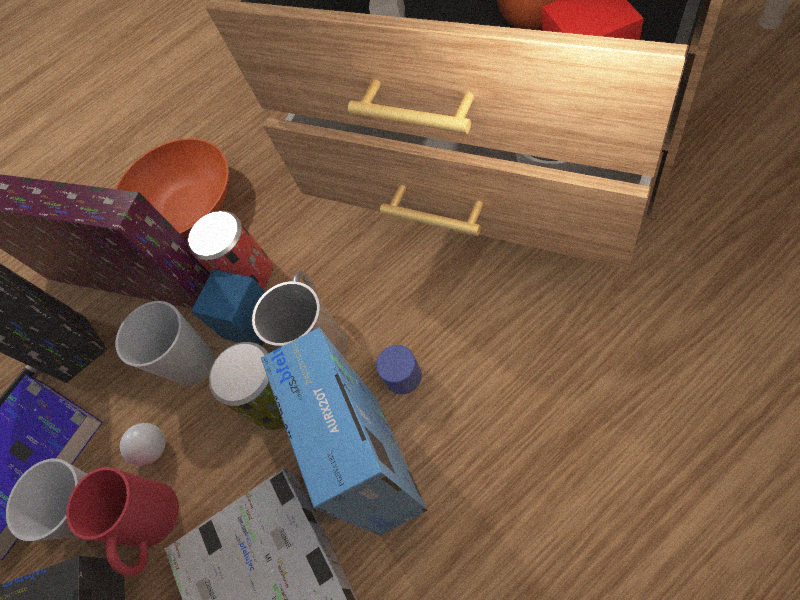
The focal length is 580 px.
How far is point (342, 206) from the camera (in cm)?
85.0
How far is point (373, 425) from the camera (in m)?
0.539
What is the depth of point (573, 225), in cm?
53.3
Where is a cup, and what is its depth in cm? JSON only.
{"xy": [42, 501], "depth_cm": 68.1}
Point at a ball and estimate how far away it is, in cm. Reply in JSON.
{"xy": [142, 444], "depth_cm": 68.8}
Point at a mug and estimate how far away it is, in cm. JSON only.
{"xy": [295, 315], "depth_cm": 73.2}
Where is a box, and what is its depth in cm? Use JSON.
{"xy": [341, 437], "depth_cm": 46.4}
